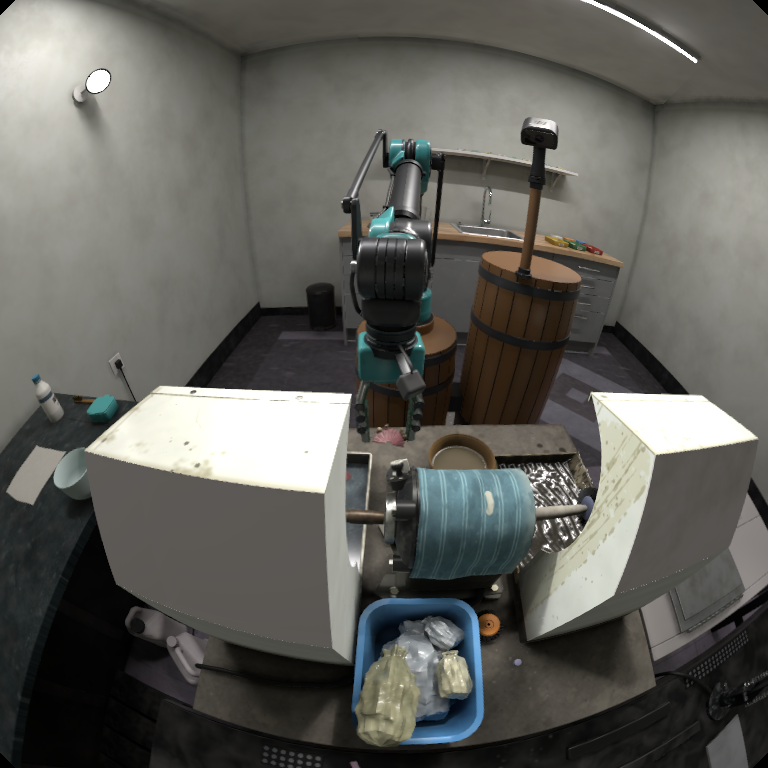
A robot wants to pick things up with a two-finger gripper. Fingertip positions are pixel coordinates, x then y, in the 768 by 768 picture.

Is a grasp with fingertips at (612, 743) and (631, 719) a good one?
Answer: No

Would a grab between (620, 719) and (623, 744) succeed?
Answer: Yes

